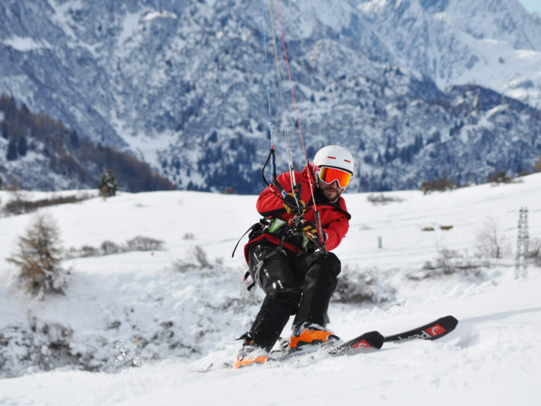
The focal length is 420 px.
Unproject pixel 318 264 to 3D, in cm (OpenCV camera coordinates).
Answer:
(51, 65, 434)

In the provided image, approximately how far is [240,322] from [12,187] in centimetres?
5820

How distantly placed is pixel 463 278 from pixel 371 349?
63.8 feet

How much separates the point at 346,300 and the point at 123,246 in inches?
643

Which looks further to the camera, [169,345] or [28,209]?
[28,209]

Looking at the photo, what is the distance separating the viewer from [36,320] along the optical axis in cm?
1788

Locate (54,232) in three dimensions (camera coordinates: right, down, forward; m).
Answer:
(-11.04, 1.51, 21.36)

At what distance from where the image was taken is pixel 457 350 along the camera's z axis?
2.88 meters

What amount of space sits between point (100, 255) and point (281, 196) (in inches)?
987

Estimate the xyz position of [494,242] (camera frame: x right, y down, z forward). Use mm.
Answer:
(12938, 2293, 23909)

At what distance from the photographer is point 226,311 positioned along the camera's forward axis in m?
19.6

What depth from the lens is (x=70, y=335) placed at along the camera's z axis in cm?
1755

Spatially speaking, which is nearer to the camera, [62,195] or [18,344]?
[18,344]

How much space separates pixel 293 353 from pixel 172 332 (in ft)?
52.2

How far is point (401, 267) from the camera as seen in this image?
2257 centimetres

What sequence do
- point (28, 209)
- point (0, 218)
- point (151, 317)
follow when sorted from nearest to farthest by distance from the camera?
point (151, 317), point (0, 218), point (28, 209)

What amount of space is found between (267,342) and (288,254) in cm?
116

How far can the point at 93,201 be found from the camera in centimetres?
4876

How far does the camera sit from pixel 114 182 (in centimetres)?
6724

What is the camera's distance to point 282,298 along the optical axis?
4.17 metres

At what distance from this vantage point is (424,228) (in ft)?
97.0

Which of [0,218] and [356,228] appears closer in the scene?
[356,228]

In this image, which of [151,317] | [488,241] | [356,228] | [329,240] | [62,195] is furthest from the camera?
[62,195]
